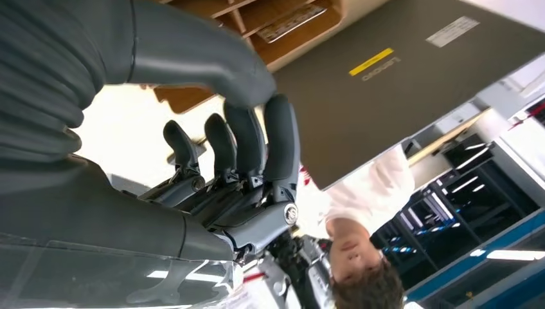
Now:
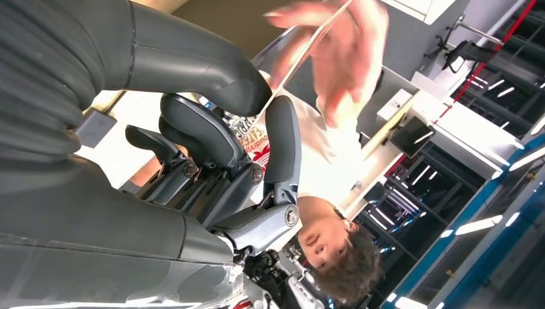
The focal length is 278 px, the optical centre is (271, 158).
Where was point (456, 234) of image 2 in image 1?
[487, 256]
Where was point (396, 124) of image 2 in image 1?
[453, 138]
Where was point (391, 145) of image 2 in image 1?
[441, 158]
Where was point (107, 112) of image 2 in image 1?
[200, 145]
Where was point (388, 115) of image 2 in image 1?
[447, 129]
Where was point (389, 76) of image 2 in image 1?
hidden
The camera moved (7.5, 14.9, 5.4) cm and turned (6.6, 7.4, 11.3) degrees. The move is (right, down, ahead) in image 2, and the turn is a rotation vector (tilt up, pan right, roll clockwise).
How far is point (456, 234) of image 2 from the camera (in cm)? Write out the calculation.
Match in image 1: (487, 256)
Lens distortion: small
With the camera's turn undone = (487, 256) rotated by (-6.6, -7.4, -11.3) degrees = (458, 243)
Shift in y = 243 - 234 = 9 px, too small to triangulate
Estimated depth ≈ 415.1 cm
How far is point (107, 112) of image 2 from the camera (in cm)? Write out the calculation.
Match in image 1: (200, 145)
Lens distortion: small
With the camera's turn undone = (200, 145) rotated by (-6.6, -7.4, -11.3) degrees = (162, 196)
Shift in y = 196 - 112 = 84 px
Pixels from centre = 196 - 158 = 38 px
Depth = (focal length · move down - pixels from centre · move ahead) / shift = (278 · 14.9 - 38 · 5.4) / 84 = (4142.2 - 205.2) / 84 = 3937 / 84 = 46.9 cm
